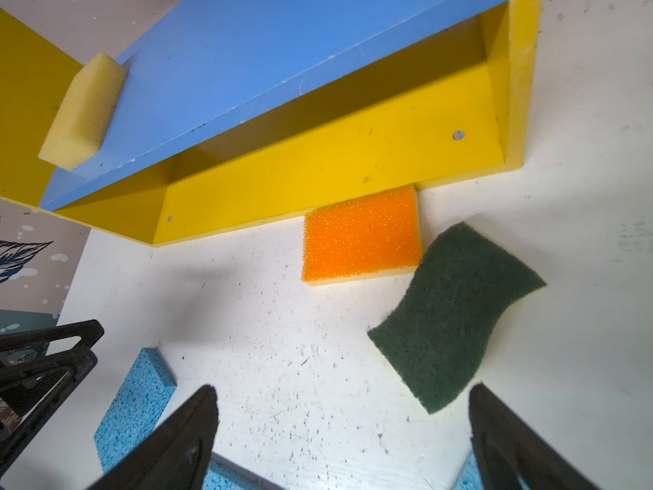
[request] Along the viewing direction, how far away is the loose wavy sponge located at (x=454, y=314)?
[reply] 186 millimeters.
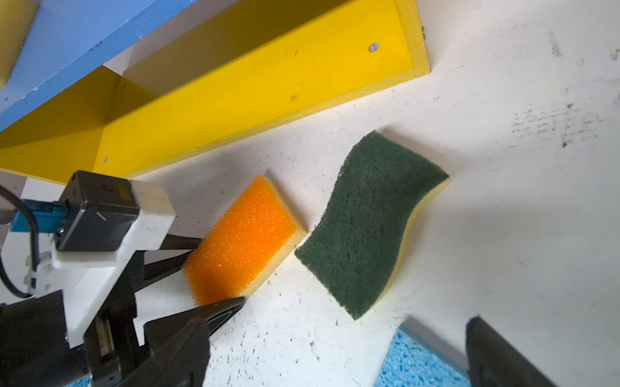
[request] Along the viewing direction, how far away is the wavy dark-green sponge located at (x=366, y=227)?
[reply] 189 millimeters.
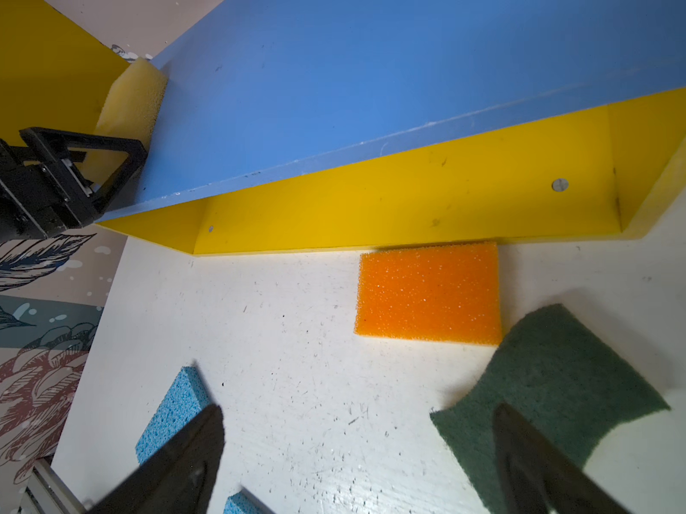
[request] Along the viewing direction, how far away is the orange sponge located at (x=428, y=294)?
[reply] 223 millimeters.
